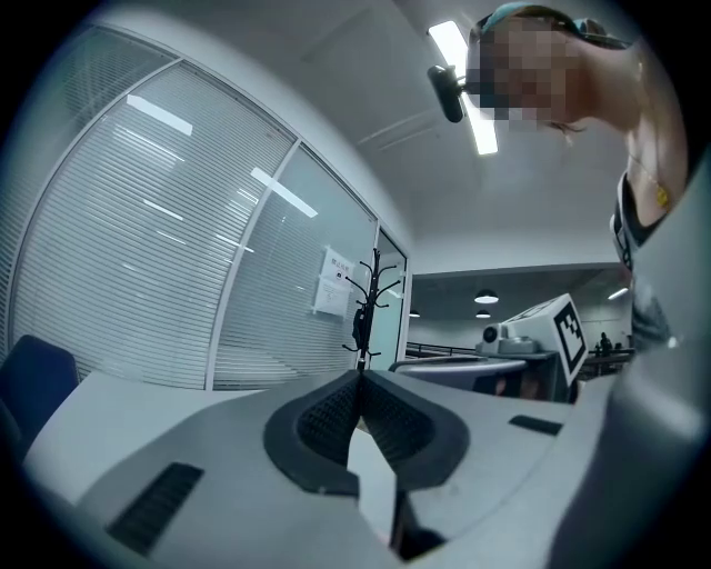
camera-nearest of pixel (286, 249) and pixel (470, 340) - pixel (286, 249)
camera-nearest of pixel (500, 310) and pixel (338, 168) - pixel (338, 168)
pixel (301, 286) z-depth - 3.4 feet
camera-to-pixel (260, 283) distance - 2.7 feet
